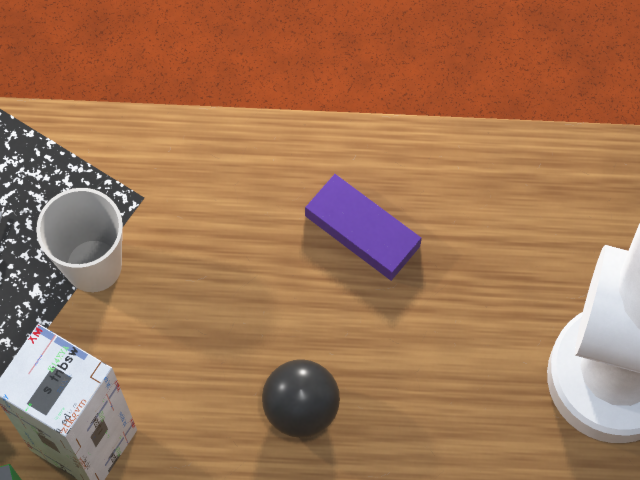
Give me the depth of the box at (66, 406).
a) 1.2 meters b) 0.6 meters c) 2.5 meters d) 0.3 meters
a

Based on this photo, what's the distance between the box at (66, 406) and the block at (363, 227)?
a) 0.4 meters b) 0.2 meters
a

Could you estimate how far the ball at (300, 398) is from the camera?
a) 1.4 meters b) 0.8 meters
a

What's the spatial distance between the cup at (83, 237) and the ball at (300, 398)?
a) 0.3 meters b) 0.2 meters
a

Give me the depth of the cup at (83, 237).
a) 2.3 meters b) 1.0 meters c) 1.5 meters d) 3.4 meters
c

How much distance separates the camera from the block at (363, 227)?
a) 0.2 meters b) 0.4 meters c) 1.5 meters d) 0.7 meters
c

Give me the range from the camera to the surface at (544, 453).
a) 1.4 meters b) 2.3 meters c) 0.9 meters
a

Please report the distance between the lens and the surface at (562, 384).
a) 1.4 meters b) 0.7 meters
a

